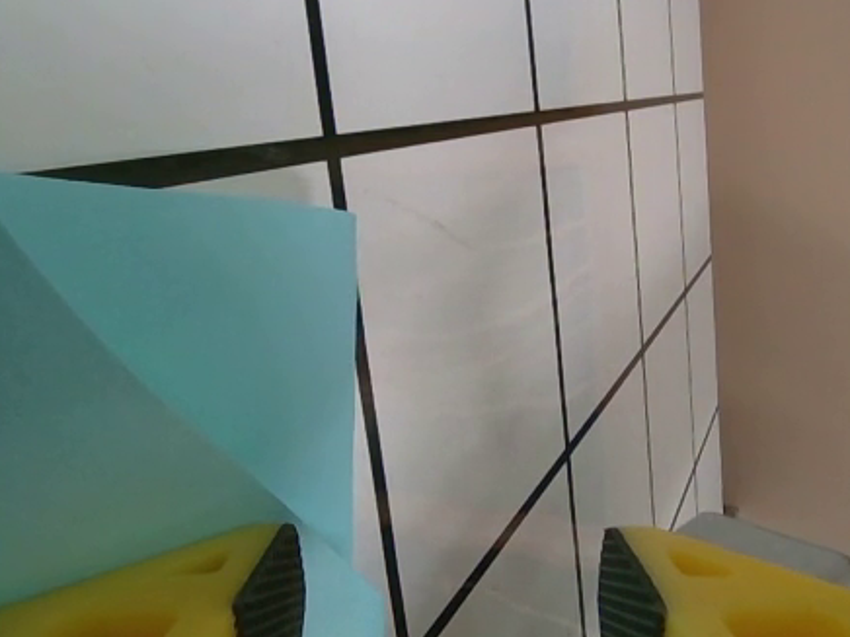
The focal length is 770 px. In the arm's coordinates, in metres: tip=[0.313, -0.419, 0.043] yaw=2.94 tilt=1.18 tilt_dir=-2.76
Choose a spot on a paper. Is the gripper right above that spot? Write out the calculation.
Paper: at (112, 373)
Where the gripper would land: (243, 529)
Offset right in the picture ≈ -0.023 m
Offset up in the picture ≈ 0.023 m
Picture right, in the arm's axes = (cos(yaw), sin(yaw)) = (cos(2.94), sin(2.94)) = (-0.980, 0.200)
Picture up, in the arm's axes = (-sin(yaw), cos(yaw)) = (-0.200, -0.980)
Move = offset right × picture right + offset up × picture up = -0.023 × (-0.980, 0.200) + 0.023 × (-0.200, -0.980) = (0.018, -0.027) m
Goal = tip + move = (0.313, -0.419) + (0.018, -0.027) = (0.331, -0.446) m
Distance to move = √(0.018² + (-0.027)²) = 0.032 m
Lined up (within 0.02 m)? 0.032 ≥ 0.02, so no
